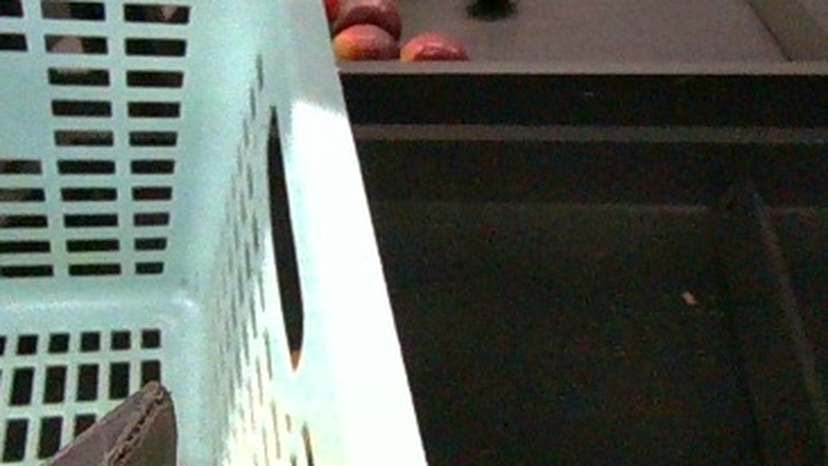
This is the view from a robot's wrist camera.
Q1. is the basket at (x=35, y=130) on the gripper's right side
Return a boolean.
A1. false

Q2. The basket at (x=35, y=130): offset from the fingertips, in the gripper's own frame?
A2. left: 0.187 m, then down: 0.082 m, then forward: 0.260 m

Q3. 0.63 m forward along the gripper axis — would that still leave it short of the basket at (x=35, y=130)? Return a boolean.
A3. false

